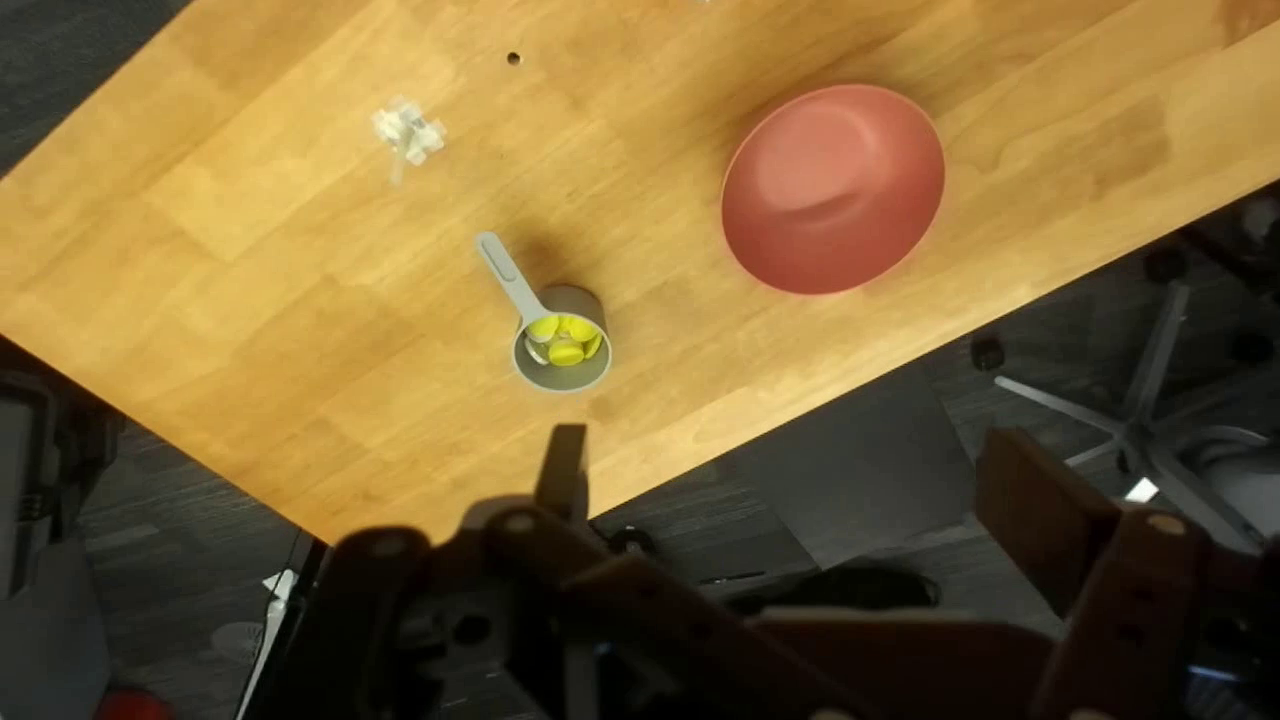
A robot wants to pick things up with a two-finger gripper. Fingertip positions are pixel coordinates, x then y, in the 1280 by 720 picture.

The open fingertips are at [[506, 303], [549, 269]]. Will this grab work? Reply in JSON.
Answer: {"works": true}

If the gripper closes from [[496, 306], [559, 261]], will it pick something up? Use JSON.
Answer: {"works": true}

